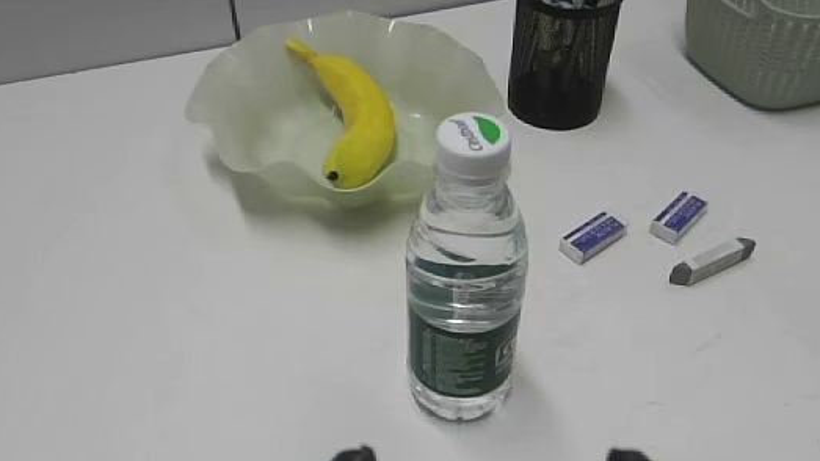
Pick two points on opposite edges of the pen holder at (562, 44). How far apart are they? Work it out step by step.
Actual span ≈ 7.3 cm
Edge pixels: (513, 41), (610, 49)
Span in the image = √((610 - 513)² + (49 - 41)²) = 97 px
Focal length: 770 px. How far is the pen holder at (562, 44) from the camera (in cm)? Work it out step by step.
Distance from the camera = focal length × actual span / span in the image = 770 × 7.3 / 97 = 57.9 cm
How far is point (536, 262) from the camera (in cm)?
51.0
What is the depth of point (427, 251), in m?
0.340
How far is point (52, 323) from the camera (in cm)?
45.7
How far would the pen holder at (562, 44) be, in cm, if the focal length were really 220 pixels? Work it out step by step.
Distance from the camera = focal length × actual span / span in the image = 220 × 7.3 / 97 = 16.6 cm
